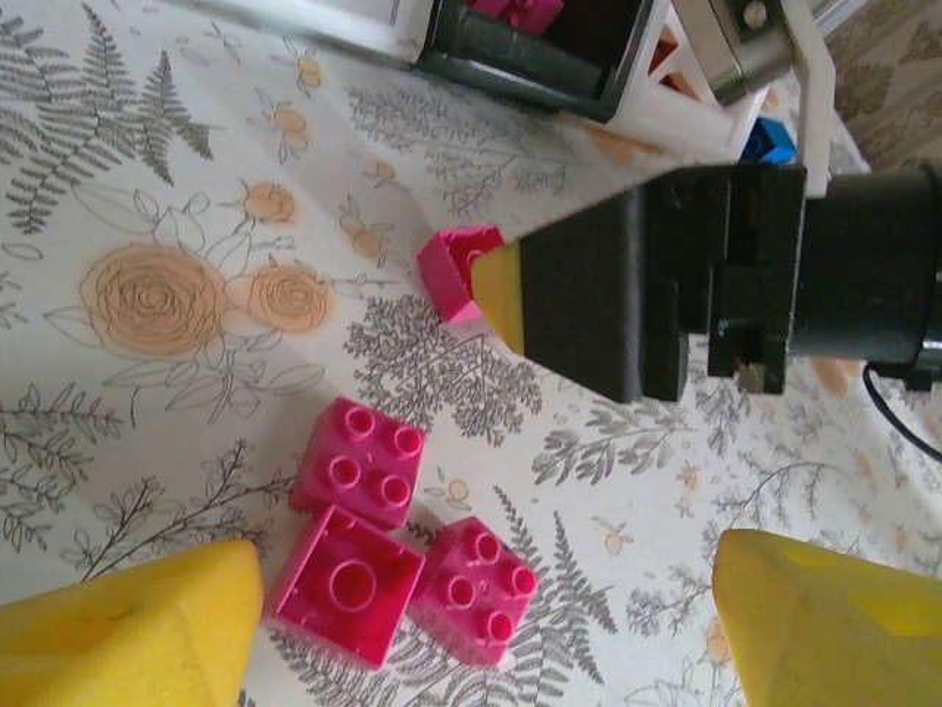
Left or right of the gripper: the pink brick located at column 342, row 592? left
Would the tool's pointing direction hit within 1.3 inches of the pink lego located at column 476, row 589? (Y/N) N
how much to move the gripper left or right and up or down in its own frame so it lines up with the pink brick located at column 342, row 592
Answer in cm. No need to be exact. left: 4 centimeters, down: 5 centimeters
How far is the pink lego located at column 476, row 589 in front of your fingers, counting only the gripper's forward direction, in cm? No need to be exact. 5 centimeters
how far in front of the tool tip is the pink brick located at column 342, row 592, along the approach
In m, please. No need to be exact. 0.04 meters
